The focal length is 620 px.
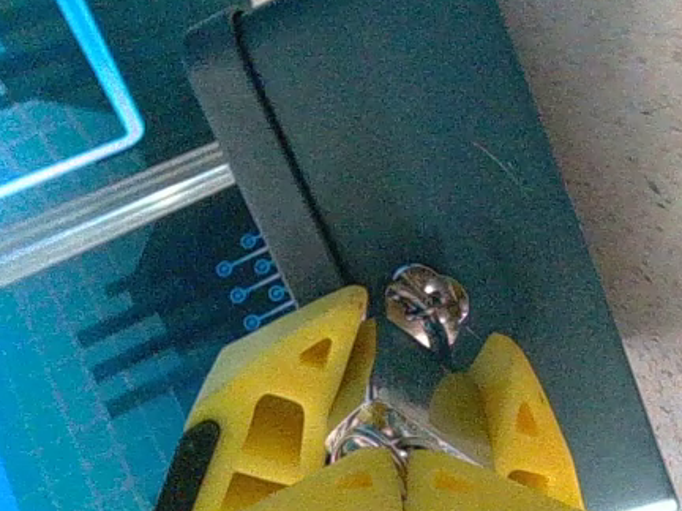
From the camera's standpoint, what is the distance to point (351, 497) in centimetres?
7.5

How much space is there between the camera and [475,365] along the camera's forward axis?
5.42 inches

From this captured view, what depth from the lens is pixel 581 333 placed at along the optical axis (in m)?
0.14

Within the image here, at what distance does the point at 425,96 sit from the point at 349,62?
19 millimetres

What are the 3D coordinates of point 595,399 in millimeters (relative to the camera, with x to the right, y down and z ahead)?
(64, 36, 149)

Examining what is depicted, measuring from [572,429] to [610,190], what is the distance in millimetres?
105

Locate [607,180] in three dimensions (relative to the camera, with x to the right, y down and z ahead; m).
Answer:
(0.098, -0.028, 0.220)

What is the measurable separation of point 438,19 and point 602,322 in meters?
0.08

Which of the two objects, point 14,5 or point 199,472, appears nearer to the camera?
point 199,472

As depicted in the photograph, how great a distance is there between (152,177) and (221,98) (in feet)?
2.05

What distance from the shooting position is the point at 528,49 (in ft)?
0.76

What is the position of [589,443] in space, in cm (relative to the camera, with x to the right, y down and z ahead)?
(6.4, 4.9, 15.4)

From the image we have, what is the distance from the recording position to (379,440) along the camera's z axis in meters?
0.10

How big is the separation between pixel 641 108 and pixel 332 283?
0.12 m

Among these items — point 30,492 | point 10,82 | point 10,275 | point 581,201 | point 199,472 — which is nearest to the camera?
point 199,472

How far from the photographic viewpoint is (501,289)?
0.14 m

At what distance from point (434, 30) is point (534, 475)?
93 mm

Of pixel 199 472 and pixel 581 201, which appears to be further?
pixel 581 201

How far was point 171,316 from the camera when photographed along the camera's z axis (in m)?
0.70

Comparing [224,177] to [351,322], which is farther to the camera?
[224,177]

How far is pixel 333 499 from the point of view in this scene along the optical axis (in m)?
0.07

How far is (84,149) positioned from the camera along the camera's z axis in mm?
666

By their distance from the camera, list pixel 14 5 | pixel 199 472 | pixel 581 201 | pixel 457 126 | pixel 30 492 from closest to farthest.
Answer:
1. pixel 199 472
2. pixel 457 126
3. pixel 581 201
4. pixel 14 5
5. pixel 30 492
